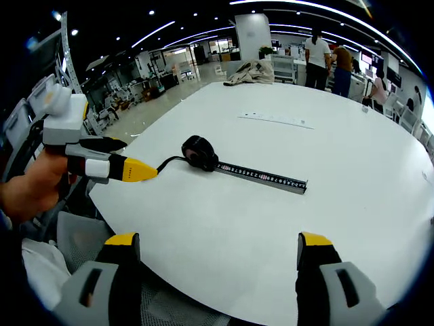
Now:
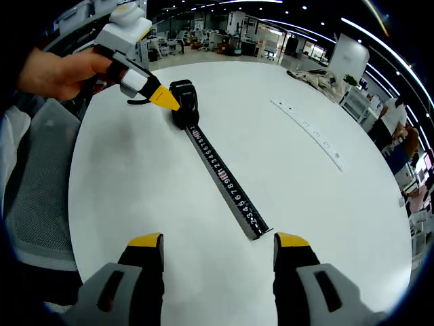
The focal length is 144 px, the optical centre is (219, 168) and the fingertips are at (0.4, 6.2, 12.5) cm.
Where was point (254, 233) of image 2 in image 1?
[302, 189]
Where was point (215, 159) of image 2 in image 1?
[251, 172]
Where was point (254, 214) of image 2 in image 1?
[294, 181]
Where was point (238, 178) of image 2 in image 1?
[272, 171]
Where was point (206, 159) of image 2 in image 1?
[247, 176]
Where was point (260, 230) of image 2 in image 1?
[303, 185]
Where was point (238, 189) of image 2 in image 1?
[277, 177]
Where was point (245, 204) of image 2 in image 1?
[286, 181]
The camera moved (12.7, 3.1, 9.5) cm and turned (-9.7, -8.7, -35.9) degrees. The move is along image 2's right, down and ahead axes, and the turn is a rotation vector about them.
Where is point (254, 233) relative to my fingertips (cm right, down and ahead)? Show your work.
In image 1: (302, 189)
Lens distortion: too large to triangulate
Depth by eye ≈ 16.6 cm
Right of the camera ≈ 4.5 cm
Down from the camera ≈ 8.4 cm
Offset = (right, down, depth) - fingertips = (4.5, 8.4, 16.6) - (0.4, 6.2, 12.5) = (4.1, 2.2, 4.1) cm
Between the fingers? no
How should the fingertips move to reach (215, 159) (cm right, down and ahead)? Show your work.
In image 1: (251, 172)
Lens distortion: small
Without the rotation = (251, 172) rotated by (9.7, 8.7, 35.9) degrees = (272, 174)
Parallax in x = 272 - 215 = 57 px
Pixels from centre = 272 - 219 = 53 px
Depth = (focal length · move right - pixels from centre · move ahead) / parallax = (144 · 12.7 - 53 · 9.5) / 57 = (1828.8 - 503.5) / 57 = 1325.3 / 57 = 23.3 cm
Right of the camera = (x - centre x) · depth / focal length = (215 - 219) · 23.3 / 144 = -0.6 cm
Down from the camera = (y - centre y) · depth / focal length = (159 - 168) · 23.3 / 144 = -1.5 cm
Offset = (right, down, depth) - fingertips = (-0.6, -1.5, 23.3) - (0.4, 6.2, 12.5) = (-1.0, -7.7, 10.8) cm
Between the fingers? no
